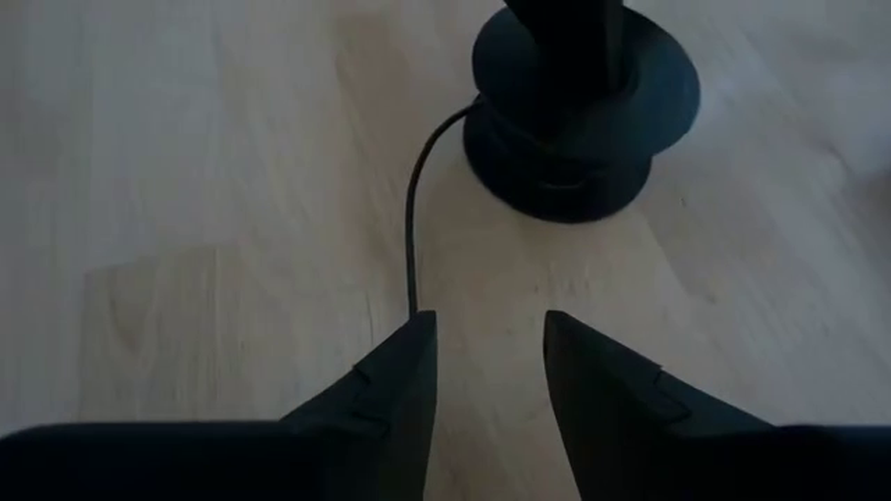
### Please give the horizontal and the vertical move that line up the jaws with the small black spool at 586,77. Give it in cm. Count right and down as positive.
[+2.7, -5.8]

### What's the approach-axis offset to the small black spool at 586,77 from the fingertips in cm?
4.0

